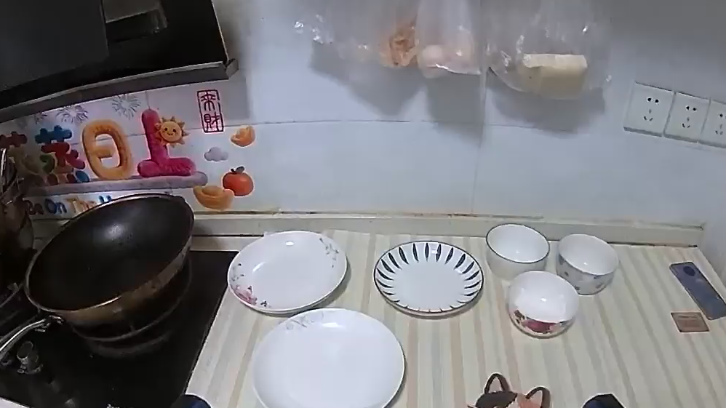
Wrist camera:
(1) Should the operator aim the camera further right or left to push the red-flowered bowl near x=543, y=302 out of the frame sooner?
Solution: Left
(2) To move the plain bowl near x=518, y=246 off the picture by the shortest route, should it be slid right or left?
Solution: Right
